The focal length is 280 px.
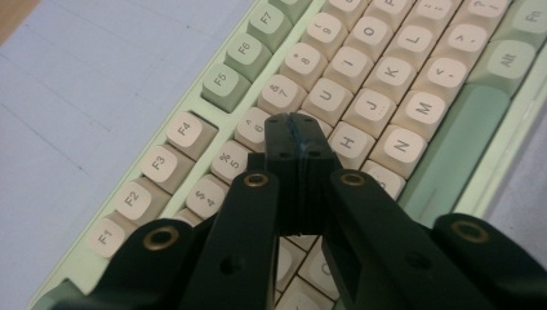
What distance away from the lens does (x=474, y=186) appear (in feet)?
0.36

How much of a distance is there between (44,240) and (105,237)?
8.6cm

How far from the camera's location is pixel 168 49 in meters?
0.20

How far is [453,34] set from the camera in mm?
123

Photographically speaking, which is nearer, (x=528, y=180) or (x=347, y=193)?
(x=347, y=193)

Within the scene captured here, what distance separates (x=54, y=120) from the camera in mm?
197

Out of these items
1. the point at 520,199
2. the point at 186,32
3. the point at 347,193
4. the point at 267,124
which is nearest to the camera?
the point at 347,193

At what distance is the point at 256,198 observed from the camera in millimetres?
70

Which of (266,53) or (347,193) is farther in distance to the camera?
(266,53)

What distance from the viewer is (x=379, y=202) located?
68 mm

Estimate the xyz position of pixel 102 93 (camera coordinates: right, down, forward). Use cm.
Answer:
(-12.2, -4.5, 19.6)

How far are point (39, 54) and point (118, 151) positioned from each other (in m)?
0.13

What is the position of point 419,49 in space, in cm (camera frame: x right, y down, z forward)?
(6.5, -4.8, 12.4)

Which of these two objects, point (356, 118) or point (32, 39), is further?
point (32, 39)

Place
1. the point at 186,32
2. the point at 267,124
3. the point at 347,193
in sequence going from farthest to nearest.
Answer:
the point at 186,32 > the point at 267,124 > the point at 347,193

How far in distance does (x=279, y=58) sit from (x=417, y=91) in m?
0.07

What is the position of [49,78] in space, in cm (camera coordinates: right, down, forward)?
(-17.3, -6.0, 21.1)

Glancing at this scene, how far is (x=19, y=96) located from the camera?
0.21 metres

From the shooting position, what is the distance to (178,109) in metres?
0.14

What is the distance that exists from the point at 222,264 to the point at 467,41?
0.444 feet

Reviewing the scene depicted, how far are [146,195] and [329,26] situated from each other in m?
0.11

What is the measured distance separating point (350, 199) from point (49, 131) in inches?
8.66

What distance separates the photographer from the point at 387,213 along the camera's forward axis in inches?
2.53
